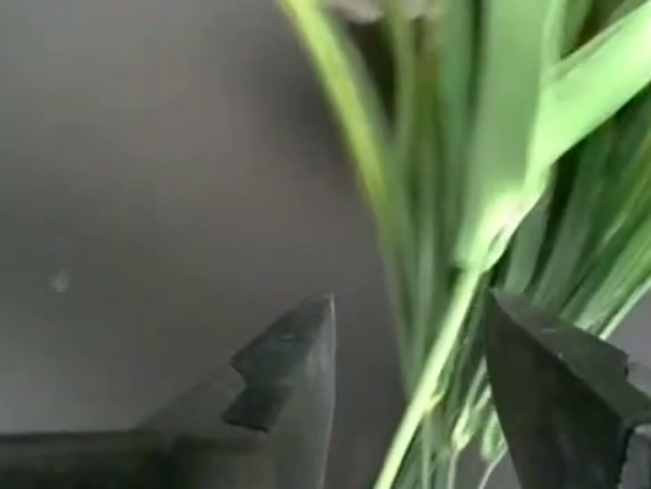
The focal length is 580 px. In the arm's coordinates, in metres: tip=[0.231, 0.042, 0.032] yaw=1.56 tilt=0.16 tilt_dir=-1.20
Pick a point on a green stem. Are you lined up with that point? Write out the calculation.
Green stem: at (430, 365)
Where the gripper would land: (427, 265)
Offset right in the image ~ 0.002 m
Offset up in the image ~ -0.025 m
Image right, in the arm's axes = (cos(yaw), sin(yaw)) = (cos(1.56), sin(1.56)) = (0.011, 1.000)
Image up, in the arm's axes = (-sin(yaw), cos(yaw)) = (-1.000, 0.011)
Move = offset right * image right + offset up * image up = 0.002 * (0.011, 1.000) + (-0.025) * (-1.000, 0.011) = (0.025, 0.002) m
New position = tip + move = (0.231, 0.042) + (0.025, 0.002) = (0.256, 0.044) m
Length of the move = sqrt(0.025**2 + 0.002**2) = 0.025 m
Lined up (within 0.02 m)? 0.025 >= 0.02, so no
